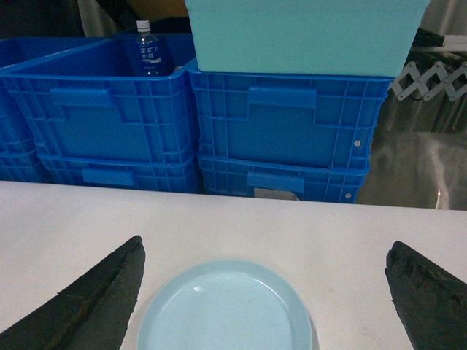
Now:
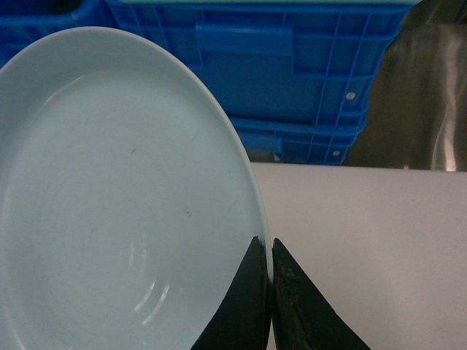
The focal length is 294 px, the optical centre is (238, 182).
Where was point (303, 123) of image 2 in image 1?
[321, 167]
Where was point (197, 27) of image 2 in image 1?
[250, 89]
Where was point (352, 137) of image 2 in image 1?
[360, 178]
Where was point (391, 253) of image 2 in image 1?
hidden
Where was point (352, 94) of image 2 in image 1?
[358, 142]
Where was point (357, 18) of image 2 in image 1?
[358, 85]
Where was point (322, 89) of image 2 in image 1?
[336, 136]
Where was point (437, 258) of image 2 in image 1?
[446, 270]
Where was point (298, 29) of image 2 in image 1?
[319, 91]
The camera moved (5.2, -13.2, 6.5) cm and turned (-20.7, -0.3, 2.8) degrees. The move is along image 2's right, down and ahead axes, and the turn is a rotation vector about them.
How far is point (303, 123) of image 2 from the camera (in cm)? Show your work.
In image 1: (321, 167)
Lens distortion: small
With the camera's turn undone = (321, 167) rotated by (20.7, 0.3, -2.8) degrees = (327, 49)
Shift in y = 49 − 123 = -74 px
Pixels from centre = 49 − 182 = -133 px
Depth = (focal length × move down − pixels from centre × move ahead) / shift = (294 × (-13.2) − (-133) × 6.5) / (-74) = (-3880.8 − (-864.5)) / (-74) = -3016.3 / (-74) = 40.8 cm
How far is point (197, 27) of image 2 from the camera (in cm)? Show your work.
In image 1: (250, 89)
Lens distortion: small
With the camera's turn undone = (250, 89) rotated by (20.7, 0.3, -2.8) degrees = (246, -50)
Shift in y = -50 − 27 = -77 px
Pixels from centre = -50 − 182 = -232 px
Depth = (focal length × move down − pixels from centre × move ahead) / shift = (294 × (-13.2) − (-232) × 6.5) / (-77) = (-3880.8 − (-1508)) / (-77) = -2372.8 / (-77) = 30.8 cm
